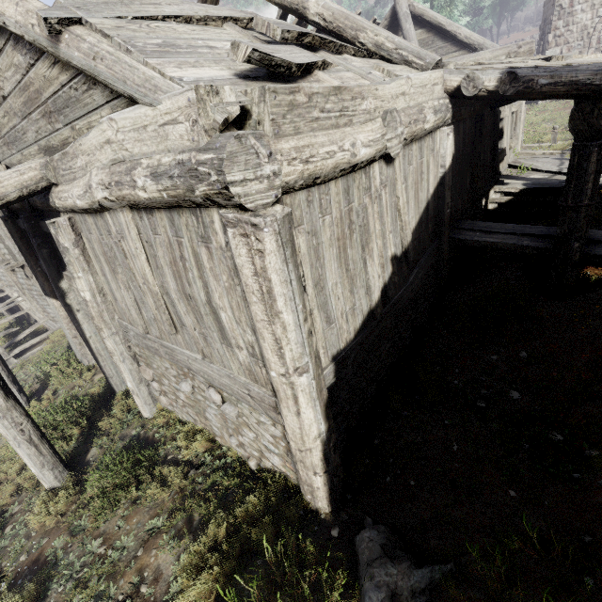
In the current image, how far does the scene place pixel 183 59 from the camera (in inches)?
107

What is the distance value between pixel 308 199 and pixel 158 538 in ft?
16.2

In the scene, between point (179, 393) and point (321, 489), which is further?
point (179, 393)

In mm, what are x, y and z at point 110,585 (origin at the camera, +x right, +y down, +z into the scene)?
(-2426, 3624, 3834)

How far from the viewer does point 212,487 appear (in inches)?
184

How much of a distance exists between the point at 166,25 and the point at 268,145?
2.20 m

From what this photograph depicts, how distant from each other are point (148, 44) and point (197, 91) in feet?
3.74

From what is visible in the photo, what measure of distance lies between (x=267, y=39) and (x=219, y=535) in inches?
252

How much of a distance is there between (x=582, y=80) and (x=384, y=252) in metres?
3.68

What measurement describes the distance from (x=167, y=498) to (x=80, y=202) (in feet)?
15.2

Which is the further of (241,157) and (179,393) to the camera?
(179,393)

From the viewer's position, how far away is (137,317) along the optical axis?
491 cm

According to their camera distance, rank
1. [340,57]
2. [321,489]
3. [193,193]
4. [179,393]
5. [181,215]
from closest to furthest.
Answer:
[193,193]
[181,215]
[321,489]
[340,57]
[179,393]

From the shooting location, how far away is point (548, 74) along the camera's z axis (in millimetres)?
4414

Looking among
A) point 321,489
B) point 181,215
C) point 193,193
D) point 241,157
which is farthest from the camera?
point 321,489

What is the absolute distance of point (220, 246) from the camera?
2723 millimetres

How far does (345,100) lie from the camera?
316 centimetres

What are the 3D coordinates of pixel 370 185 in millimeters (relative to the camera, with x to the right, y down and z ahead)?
(886, -1476, 3855)

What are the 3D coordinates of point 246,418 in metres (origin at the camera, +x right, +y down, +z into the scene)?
(-0.74, 1.61, 4.14)

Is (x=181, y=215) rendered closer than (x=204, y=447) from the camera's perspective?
Yes

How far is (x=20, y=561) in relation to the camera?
4750 mm

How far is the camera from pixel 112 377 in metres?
8.13

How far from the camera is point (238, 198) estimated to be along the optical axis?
7.43 ft
